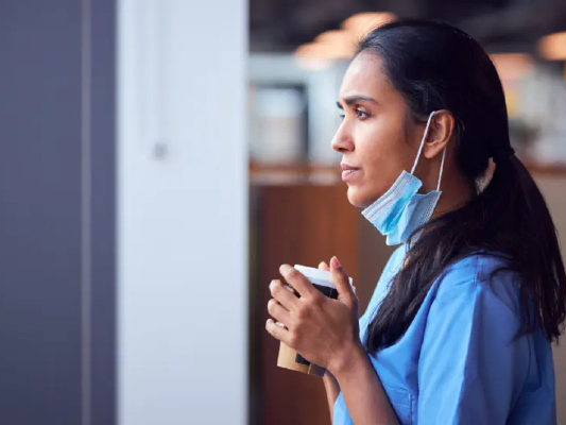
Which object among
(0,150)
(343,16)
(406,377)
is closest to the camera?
(406,377)

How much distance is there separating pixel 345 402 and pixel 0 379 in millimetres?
1254

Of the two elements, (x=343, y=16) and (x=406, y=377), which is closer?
(x=406, y=377)

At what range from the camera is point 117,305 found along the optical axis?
5.68 feet

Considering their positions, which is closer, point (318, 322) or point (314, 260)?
point (318, 322)

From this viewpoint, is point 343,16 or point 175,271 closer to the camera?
point 175,271

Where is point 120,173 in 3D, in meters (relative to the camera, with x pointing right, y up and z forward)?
(-0.42, 0.10, 1.72)

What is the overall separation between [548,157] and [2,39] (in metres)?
4.98

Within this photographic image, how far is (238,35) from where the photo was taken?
171cm

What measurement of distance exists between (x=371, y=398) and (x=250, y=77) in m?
5.33

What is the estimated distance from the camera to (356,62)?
86 centimetres

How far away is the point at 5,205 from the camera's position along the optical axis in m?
1.69

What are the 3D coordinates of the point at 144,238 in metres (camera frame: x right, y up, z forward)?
(-0.36, -0.07, 1.73)

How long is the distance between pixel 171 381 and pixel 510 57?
4901mm

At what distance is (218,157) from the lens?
5.67 ft

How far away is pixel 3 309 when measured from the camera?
5.59 feet

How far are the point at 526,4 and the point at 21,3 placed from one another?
14.5ft

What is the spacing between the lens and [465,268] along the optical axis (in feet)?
2.40

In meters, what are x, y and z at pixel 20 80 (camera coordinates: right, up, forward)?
(-0.67, 0.34, 1.69)

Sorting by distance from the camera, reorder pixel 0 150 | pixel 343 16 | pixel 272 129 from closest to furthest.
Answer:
pixel 0 150 < pixel 272 129 < pixel 343 16

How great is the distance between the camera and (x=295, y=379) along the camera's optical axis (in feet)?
6.11

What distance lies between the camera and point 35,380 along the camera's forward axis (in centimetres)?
172

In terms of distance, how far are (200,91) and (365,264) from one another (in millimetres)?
655
